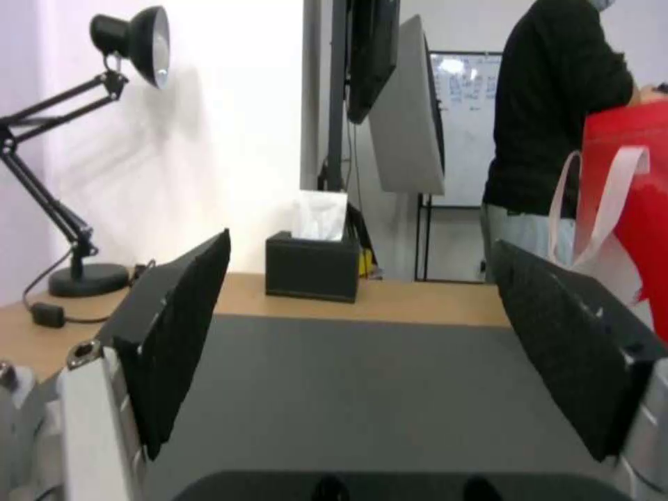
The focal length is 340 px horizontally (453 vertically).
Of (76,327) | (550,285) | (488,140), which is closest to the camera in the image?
(550,285)

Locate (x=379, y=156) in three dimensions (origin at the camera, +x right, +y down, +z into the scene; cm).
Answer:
(30.4, -46.5, 220.6)

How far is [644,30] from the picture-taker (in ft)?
8.811

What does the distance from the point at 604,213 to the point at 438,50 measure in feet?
9.267

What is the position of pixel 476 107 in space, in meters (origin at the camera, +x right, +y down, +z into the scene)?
(1.176, -0.885, 2.748)

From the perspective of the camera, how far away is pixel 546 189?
1.230 m

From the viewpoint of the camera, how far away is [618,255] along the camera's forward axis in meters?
0.437

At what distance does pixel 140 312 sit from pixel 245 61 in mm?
865

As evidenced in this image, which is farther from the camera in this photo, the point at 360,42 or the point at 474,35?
the point at 474,35

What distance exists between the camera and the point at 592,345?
0.081m

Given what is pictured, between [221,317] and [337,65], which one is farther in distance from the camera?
[337,65]

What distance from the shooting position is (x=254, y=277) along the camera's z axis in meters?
0.869

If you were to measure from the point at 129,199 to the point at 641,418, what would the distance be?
1038 millimetres

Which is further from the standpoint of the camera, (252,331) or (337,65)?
(337,65)

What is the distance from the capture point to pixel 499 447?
35.6cm

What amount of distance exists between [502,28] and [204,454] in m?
3.264

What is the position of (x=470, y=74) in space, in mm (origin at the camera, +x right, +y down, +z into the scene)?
(1108, -1078, 2718)

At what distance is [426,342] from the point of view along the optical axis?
1.856ft

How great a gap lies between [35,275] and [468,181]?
280.5 centimetres

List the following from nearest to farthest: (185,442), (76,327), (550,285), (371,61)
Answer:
(550,285) < (185,442) < (76,327) < (371,61)

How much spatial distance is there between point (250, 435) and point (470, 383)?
296 millimetres

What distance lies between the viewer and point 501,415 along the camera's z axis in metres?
0.403

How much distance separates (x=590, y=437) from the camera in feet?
0.272
